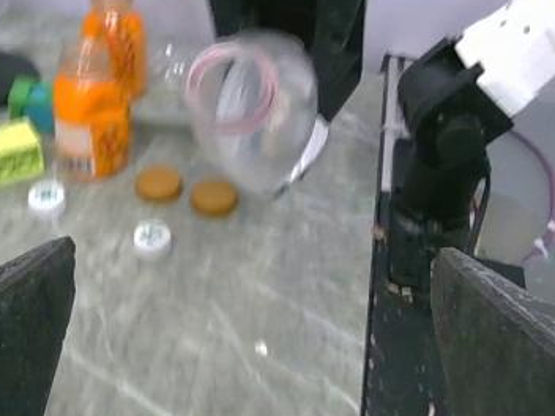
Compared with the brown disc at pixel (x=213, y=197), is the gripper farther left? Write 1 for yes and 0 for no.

0

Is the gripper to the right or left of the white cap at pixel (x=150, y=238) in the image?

right

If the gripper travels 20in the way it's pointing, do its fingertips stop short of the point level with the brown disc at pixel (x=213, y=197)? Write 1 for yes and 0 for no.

0

